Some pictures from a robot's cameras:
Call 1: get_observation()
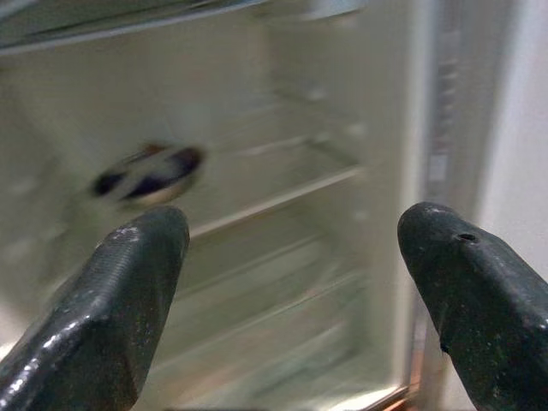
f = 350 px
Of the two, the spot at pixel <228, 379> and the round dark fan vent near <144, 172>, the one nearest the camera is the round dark fan vent near <144, 172>.
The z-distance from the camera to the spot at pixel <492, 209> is 30.8cm.
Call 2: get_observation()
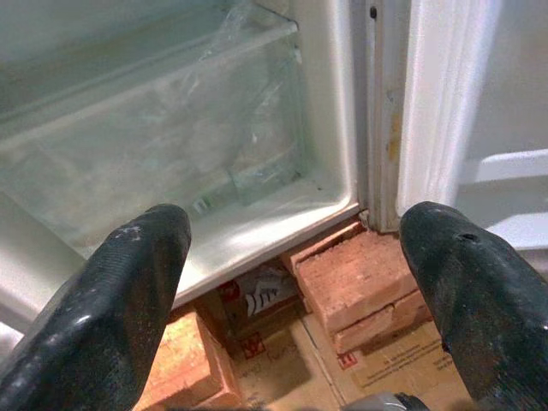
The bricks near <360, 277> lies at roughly 46.8cm from the camera.
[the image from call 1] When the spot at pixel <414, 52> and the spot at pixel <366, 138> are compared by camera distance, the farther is the spot at pixel <366, 138>.
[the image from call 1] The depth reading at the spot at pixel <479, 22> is 25.8cm.
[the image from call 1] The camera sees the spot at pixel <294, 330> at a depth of 58.0cm.
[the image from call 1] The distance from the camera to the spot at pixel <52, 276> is 38.4cm.
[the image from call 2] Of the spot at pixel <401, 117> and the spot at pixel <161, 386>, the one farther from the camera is the spot at pixel <161, 386>.
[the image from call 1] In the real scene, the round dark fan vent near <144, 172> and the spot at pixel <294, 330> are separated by 34.3cm, point to point.
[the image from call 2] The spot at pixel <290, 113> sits 47.7cm from the camera.
